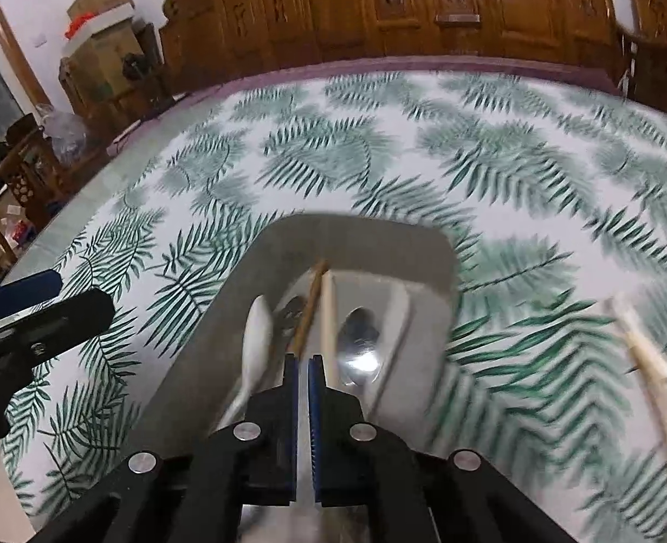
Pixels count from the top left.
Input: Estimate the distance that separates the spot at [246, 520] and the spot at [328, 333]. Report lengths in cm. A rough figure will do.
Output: ~12 cm
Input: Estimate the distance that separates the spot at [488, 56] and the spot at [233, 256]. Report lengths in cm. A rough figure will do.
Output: ~112 cm
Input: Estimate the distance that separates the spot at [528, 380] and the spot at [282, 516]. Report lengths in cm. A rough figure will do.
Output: ~15 cm
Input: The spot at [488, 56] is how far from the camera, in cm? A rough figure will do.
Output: ~88 cm
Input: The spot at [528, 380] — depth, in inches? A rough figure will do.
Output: ~6 in
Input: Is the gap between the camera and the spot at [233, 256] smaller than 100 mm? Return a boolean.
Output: false
